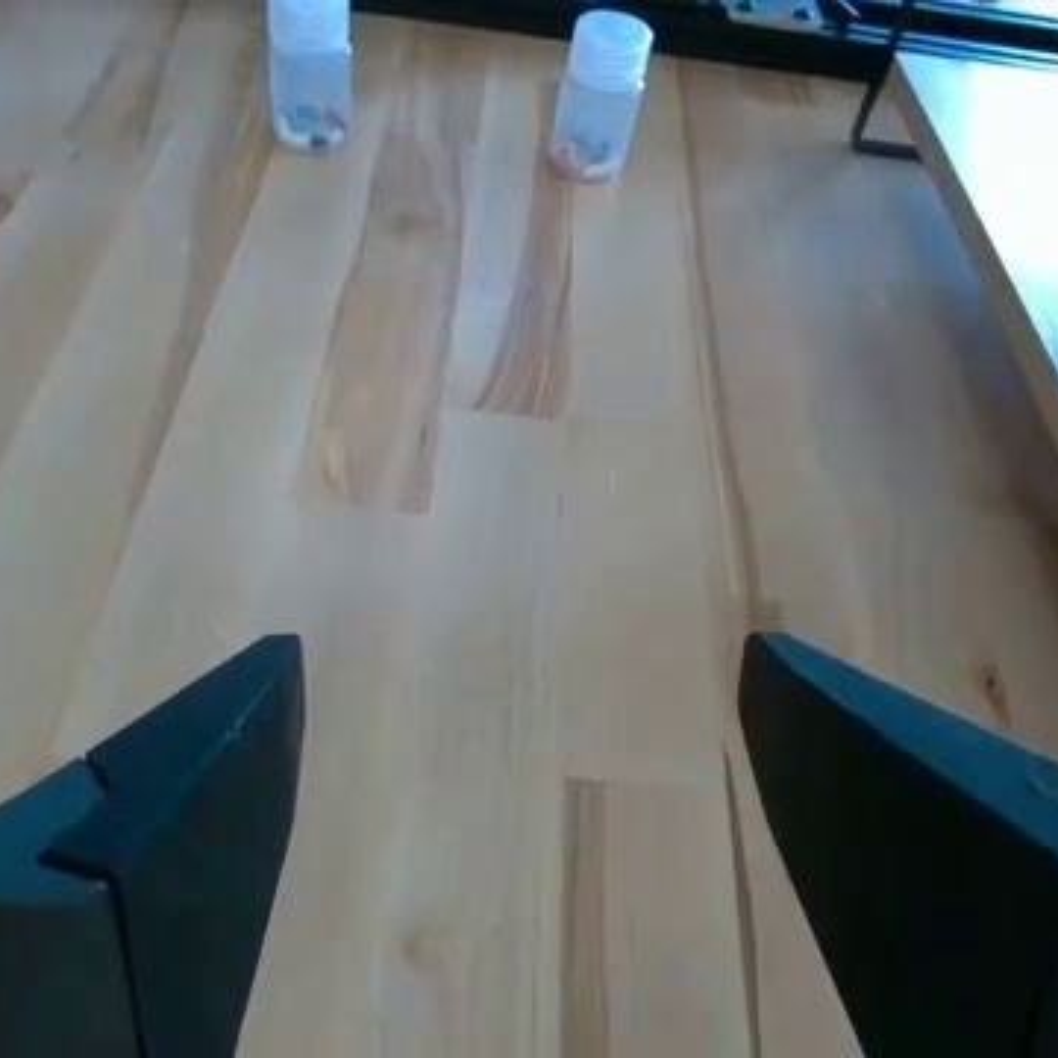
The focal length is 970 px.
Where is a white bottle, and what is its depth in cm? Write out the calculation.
Pixel: (609, 57)
Edge pixels: (559, 86), (639, 105)
Apparent size = √((639 - 559)² + (105 - 86)²) = 82 px
Real size ≈ 3.4 cm
Distance = focal length × real size / apparent size = 970 × 3.4 / 82 = 40.2 cm
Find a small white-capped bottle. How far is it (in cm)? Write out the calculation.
Pixel: (295, 72)
Edge pixels: (268, 74), (351, 74)
Apparent size = 351 - 268 = 83 px
Real size ≈ 3.4 cm
Distance = focal length × real size / apparent size = 970 × 3.4 / 83 = 39.7 cm
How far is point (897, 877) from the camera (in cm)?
7.7
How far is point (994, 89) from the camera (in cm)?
41.9
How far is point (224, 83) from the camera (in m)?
0.443
